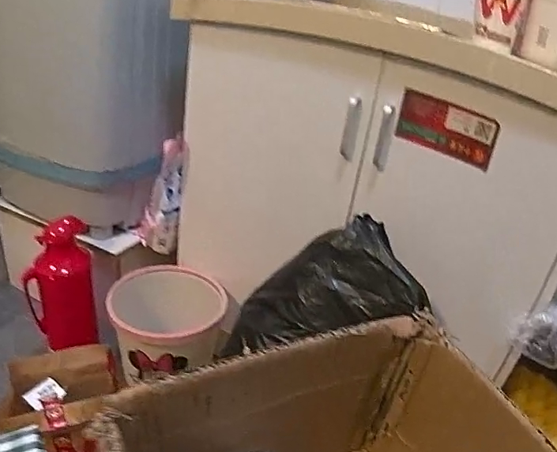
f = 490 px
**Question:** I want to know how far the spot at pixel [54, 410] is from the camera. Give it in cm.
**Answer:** about 62.5 cm

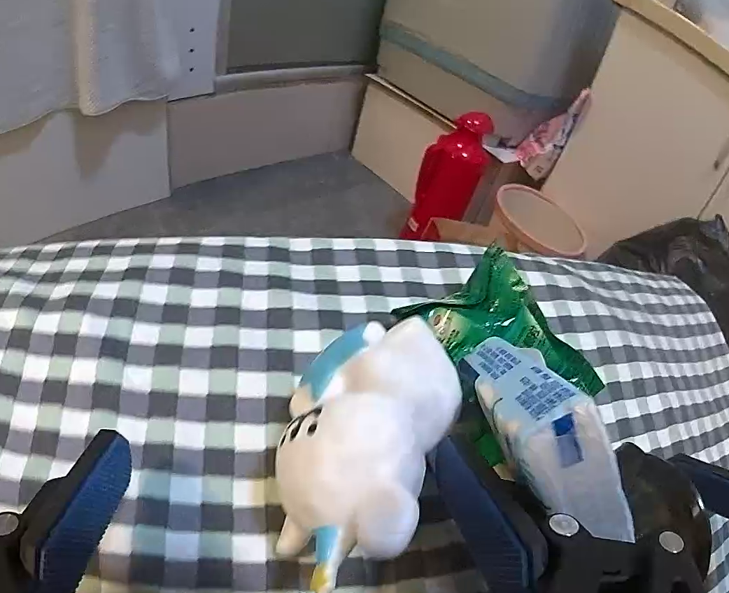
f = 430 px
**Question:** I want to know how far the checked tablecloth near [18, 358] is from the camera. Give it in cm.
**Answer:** about 11.8 cm

